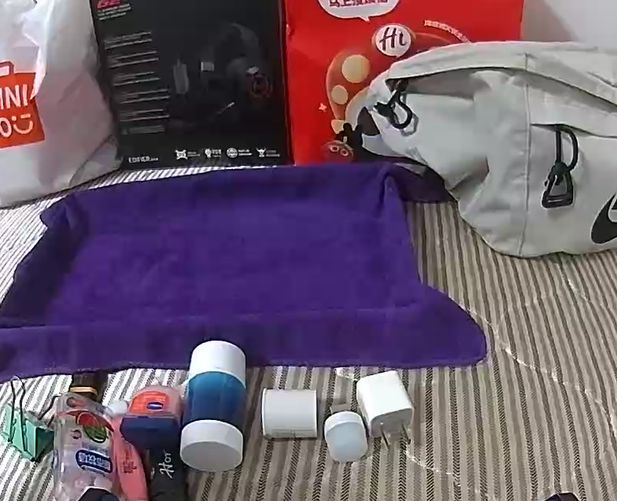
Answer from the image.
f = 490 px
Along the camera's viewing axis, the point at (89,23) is 46.3 cm out.
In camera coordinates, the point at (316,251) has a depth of 41.2 cm.
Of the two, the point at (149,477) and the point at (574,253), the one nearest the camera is the point at (149,477).
